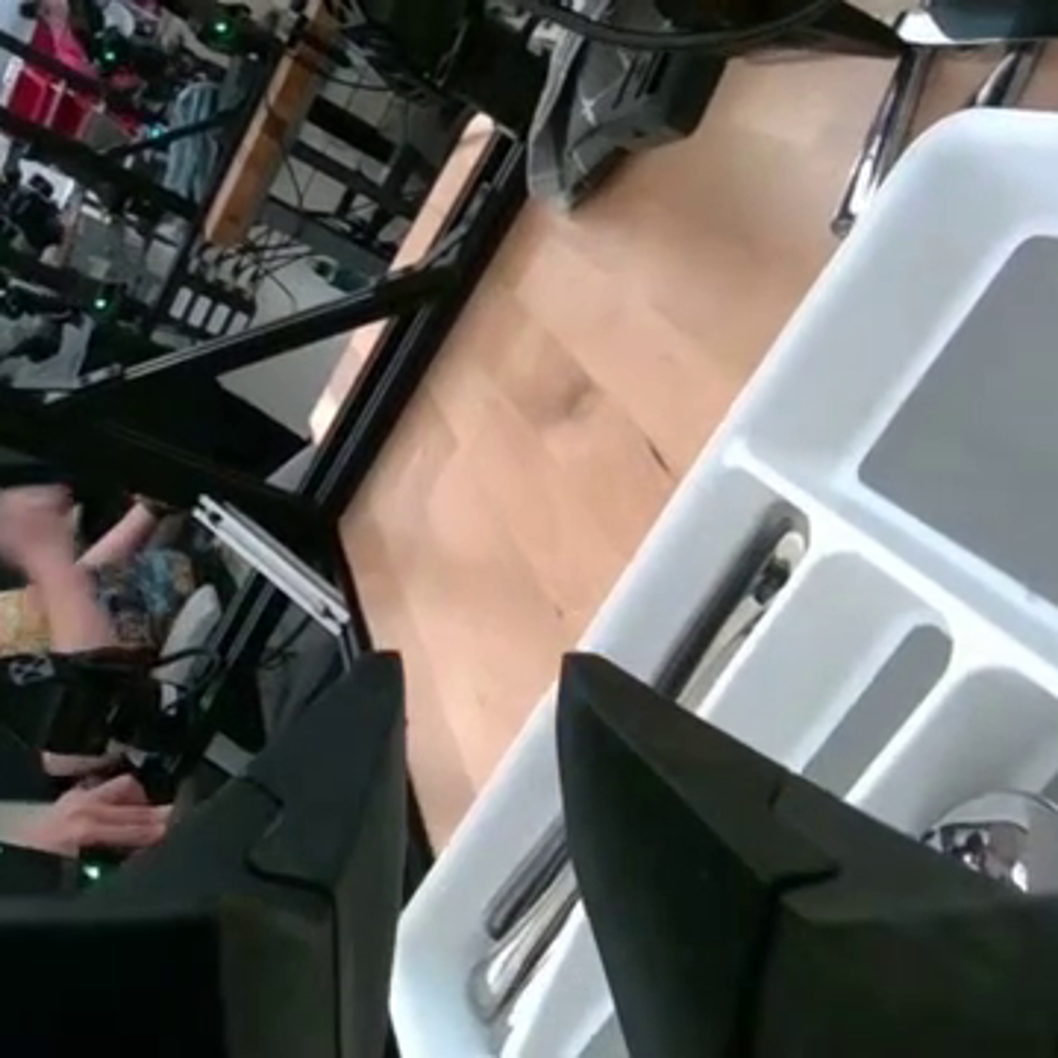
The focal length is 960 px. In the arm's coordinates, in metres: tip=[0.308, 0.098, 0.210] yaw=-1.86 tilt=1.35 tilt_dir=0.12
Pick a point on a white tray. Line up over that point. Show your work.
White tray: pixel (1038, 421)
Going straight down, the gripper lands: right of the picture
Gap right in the picture: about 0.006 m, ignoring height (the point only appears left of the landing spot because of the viewpoint)
Gap up in the picture: about 0.157 m
Picture right, in the arm's axes = (cos(yaw), sin(yaw)) = (cos(-1.86), sin(-1.86)) = (-0.285, -0.958)
Picture up, in the arm's axes = (-sin(yaw), cos(yaw)) = (0.958, -0.285)
Move = gap right * picture right + gap up * picture up = 0.006 * (-0.285, -0.958) + 0.157 * (0.958, -0.285) = (0.149, -0.050) m
New position = tip + move = (0.308, 0.098) + (0.149, -0.050) = (0.457, 0.048) m
Length of the move = sqrt(0.149^2 + (-0.050)^2) = 0.157 m
Lined up before the move (within 0.02 m)? 0.157 >= 0.02, so no
